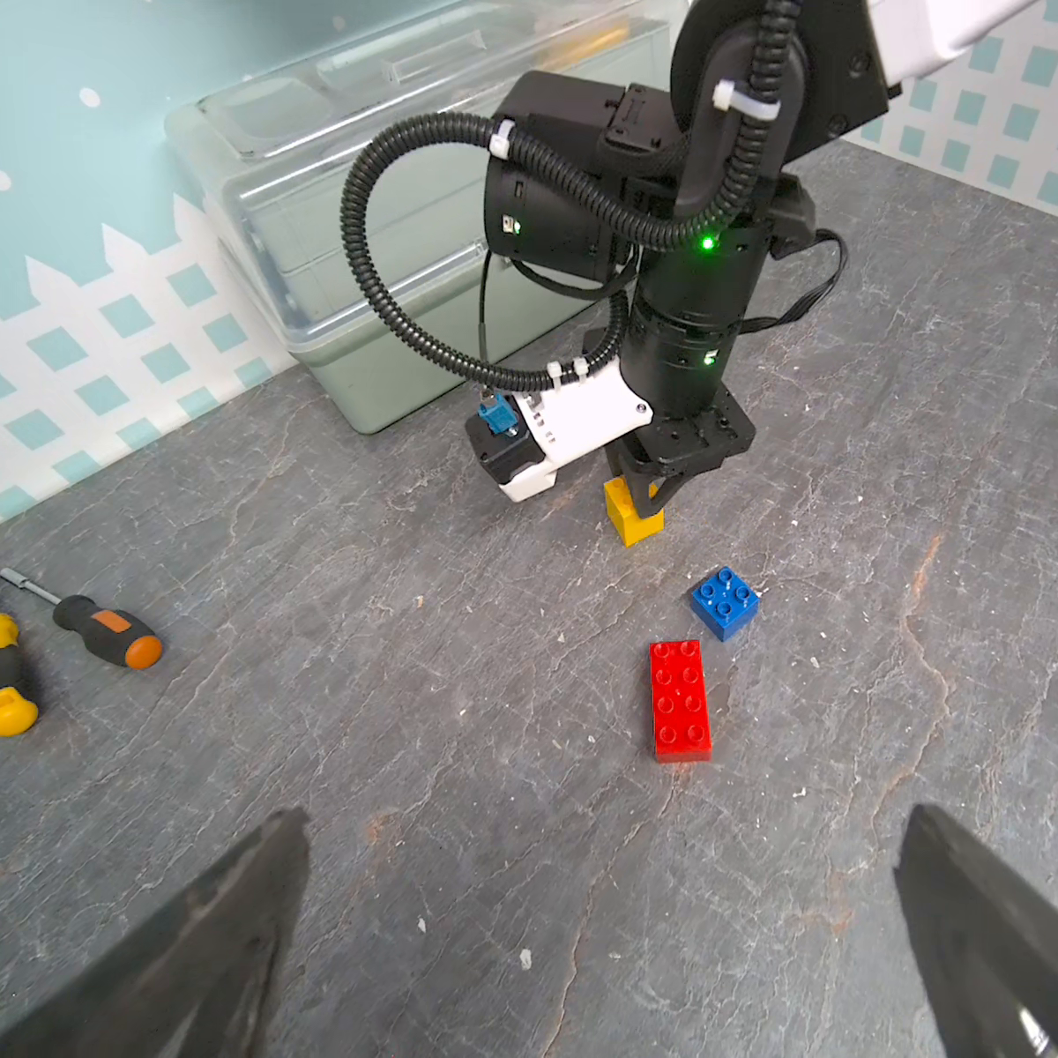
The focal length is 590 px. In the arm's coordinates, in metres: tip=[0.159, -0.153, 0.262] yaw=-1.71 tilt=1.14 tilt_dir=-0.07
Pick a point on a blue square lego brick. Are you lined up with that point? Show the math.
Blue square lego brick: at (725, 600)
Going straight down, the gripper lands at: (672, 959)
Error right in the picture ~ 0.048 m
Error up in the picture ~ 0.173 m
Picture right, in the arm's axes = (cos(yaw), sin(yaw)) = (cos(-1.71), sin(-1.71)) = (-0.139, -0.990)
Picture up, in the arm's axes = (-sin(yaw), cos(yaw)) = (0.990, -0.139)
Move = error right * picture right + error up * picture up = 0.048 * (-0.139, -0.990) + 0.173 * (0.990, -0.139) = (0.165, -0.072) m
Target = tip + move = (0.159, -0.153) + (0.165, -0.072) = (0.324, -0.225) m
Length of the move = sqrt(0.165**2 + (-0.072)**2) = 0.180 m
Lined up (within 0.02 m)? 0.180 >= 0.02, so no
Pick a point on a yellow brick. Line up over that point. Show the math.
Yellow brick: at (636, 526)
Going straight down, the gripper lands at: (672, 959)
Error right in the picture ~ -0.006 m
Error up in the picture ~ 0.233 m
Picture right, in the arm's axes = (cos(yaw), sin(yaw)) = (cos(-1.71), sin(-1.71)) = (-0.139, -0.990)
Picture up, in the arm's axes = (-sin(yaw), cos(yaw)) = (0.990, -0.139)
Move = error right * picture right + error up * picture up = -0.006 * (-0.139, -0.990) + 0.233 * (0.990, -0.139) = (0.232, -0.026) m
Target = tip + move = (0.159, -0.153) + (0.232, -0.026) = (0.391, -0.179) m
Length of the move = sqrt(0.232**2 + (-0.026)**2) = 0.233 m
Lined up already (within 0.02 m)? 0.233 >= 0.02, so no
